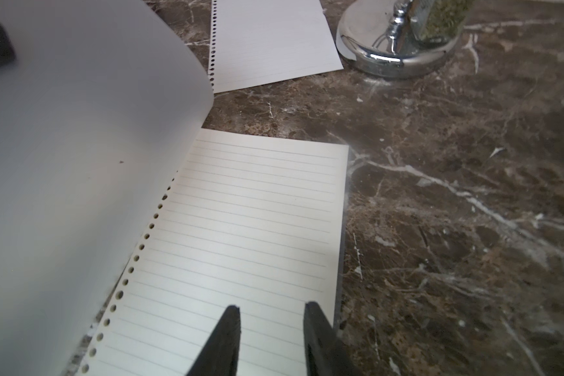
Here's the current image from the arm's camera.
The separation between the fingertips and the lined page at column 272, row 43 measures 33.1 cm.
